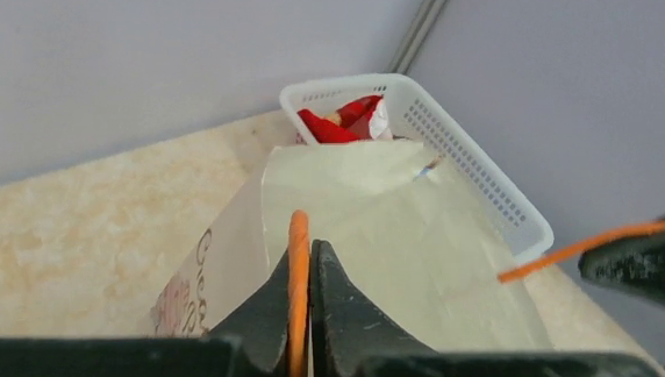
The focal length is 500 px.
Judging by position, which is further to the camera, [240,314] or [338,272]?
[338,272]

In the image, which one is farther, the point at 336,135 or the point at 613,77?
the point at 613,77

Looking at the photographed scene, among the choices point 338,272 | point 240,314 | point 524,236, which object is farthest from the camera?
point 524,236

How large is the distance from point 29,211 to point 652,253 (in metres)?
0.568

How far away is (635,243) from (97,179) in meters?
0.557

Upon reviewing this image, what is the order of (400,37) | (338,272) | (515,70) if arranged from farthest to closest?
(400,37), (515,70), (338,272)

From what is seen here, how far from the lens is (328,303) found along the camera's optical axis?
0.096 m

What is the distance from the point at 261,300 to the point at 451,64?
876mm

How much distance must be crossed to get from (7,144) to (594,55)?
0.780 metres

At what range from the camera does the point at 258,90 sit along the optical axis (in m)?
0.752

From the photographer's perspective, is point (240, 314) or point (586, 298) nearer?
point (240, 314)

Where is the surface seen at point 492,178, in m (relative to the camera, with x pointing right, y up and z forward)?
(0.228, 0.014, 0.729)

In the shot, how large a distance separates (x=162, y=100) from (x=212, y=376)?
0.646 metres

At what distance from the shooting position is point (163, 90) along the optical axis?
620 millimetres

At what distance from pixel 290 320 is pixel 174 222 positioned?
54.2cm

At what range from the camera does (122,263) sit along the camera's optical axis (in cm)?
53.7

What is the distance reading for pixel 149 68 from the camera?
579 mm

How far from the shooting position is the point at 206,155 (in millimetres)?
688

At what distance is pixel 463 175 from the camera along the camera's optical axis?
2.491 feet

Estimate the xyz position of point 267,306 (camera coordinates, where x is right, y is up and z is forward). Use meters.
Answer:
(-0.012, -0.022, 0.094)

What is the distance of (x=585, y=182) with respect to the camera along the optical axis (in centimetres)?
81.1

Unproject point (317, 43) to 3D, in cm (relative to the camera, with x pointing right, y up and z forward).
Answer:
(-2.3, 22.1, 76.7)

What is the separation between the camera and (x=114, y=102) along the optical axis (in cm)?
58.2
